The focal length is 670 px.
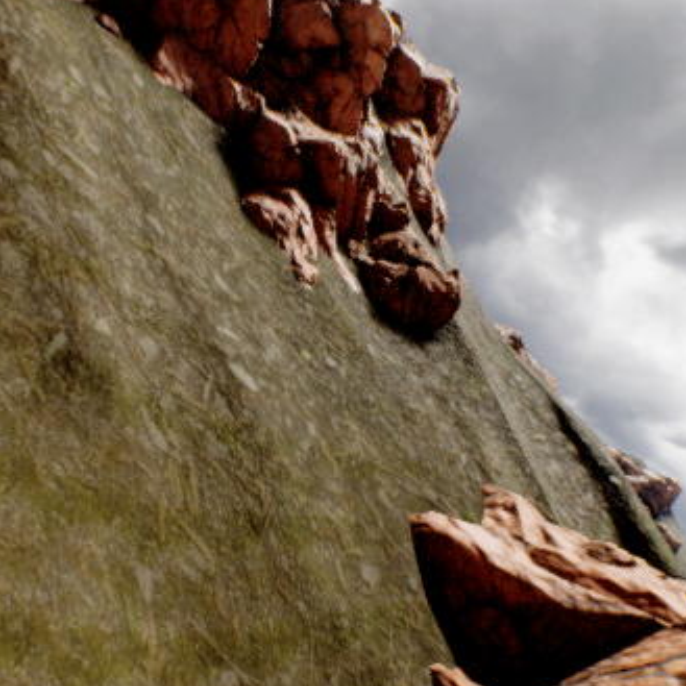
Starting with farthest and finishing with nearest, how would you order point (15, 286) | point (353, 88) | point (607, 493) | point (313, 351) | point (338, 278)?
point (607, 493)
point (353, 88)
point (338, 278)
point (313, 351)
point (15, 286)

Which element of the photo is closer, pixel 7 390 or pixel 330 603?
pixel 7 390

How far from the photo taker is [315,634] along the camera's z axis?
20.0 meters

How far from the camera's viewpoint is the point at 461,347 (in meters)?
47.4

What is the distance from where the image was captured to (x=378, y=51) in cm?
5150

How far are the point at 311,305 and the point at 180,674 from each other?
2239 cm

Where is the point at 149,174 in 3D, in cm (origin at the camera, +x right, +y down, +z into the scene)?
(-829, -715, 2769)

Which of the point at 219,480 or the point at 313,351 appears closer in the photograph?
the point at 219,480

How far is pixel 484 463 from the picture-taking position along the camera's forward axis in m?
38.3

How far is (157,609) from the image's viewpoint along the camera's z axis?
15977mm

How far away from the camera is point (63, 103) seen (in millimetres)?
23921

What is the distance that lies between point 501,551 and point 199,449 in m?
14.6

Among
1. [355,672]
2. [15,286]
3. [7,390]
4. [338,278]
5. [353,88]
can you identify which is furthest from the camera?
[353,88]

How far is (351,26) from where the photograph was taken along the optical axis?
51844mm

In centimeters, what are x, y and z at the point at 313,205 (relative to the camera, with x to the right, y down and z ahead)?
(-200, -857, 4200)

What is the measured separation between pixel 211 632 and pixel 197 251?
1600 cm

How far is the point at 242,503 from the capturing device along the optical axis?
68.6ft

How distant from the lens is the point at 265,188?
127ft

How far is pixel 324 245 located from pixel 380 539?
2057cm

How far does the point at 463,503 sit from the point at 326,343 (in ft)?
34.1

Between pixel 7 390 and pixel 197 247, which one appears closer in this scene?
pixel 7 390

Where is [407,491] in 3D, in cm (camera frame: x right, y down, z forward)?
(280, 674, 3065)

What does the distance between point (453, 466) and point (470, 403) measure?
810 centimetres
